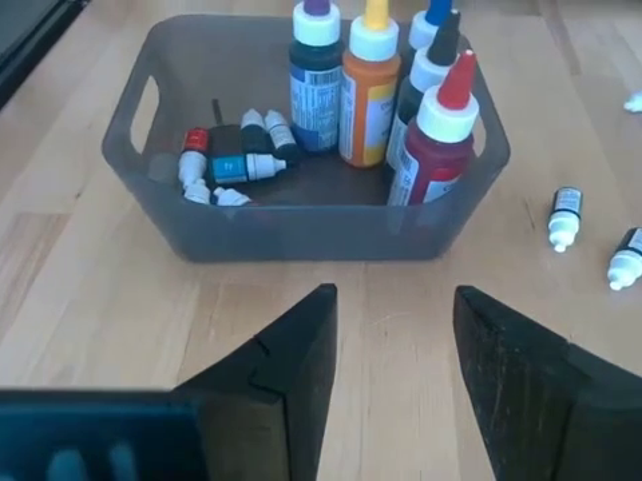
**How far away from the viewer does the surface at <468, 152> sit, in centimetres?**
20.7 centimetres or so.

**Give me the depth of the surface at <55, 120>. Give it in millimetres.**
It's about 333 millimetres away.

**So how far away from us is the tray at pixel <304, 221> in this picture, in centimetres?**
Roughly 21.6 centimetres from the viewpoint.

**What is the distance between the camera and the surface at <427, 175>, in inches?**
Close to 8.5 inches.

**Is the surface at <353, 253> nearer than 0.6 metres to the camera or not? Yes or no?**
yes

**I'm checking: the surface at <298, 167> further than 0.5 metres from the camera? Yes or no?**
no

